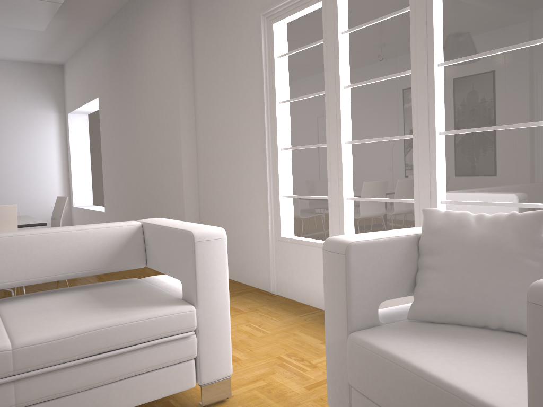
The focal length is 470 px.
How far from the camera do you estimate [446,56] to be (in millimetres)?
2746

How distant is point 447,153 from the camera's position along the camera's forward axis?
2.78 meters

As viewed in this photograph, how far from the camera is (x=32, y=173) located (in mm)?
9612

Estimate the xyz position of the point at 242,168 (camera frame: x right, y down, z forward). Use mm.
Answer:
(-282, -248, 4583)

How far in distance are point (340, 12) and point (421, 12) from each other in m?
0.75

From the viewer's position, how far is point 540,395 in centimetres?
108

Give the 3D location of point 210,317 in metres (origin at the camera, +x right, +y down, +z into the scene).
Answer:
(-0.29, 0.58, 2.21)

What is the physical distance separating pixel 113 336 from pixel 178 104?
12.2ft

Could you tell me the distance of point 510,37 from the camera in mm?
2438

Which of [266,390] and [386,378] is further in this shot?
[266,390]

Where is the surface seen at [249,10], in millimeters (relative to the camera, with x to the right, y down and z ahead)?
(-202, -1687, 4323)

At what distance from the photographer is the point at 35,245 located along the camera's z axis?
235cm

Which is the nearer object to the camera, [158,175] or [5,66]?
[158,175]

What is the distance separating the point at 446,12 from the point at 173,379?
8.08 ft

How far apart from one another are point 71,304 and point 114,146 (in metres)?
5.46

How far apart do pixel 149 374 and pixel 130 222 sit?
91 centimetres

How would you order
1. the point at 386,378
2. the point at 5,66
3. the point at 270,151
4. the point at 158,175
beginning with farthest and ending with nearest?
the point at 5,66 > the point at 158,175 > the point at 270,151 > the point at 386,378

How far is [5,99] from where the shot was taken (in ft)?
30.5

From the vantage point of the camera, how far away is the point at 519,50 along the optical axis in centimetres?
240

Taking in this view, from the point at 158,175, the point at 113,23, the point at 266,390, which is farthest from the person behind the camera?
the point at 113,23

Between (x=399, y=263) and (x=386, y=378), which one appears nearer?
(x=386, y=378)

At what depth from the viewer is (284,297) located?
412 cm

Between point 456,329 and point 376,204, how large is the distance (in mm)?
1583
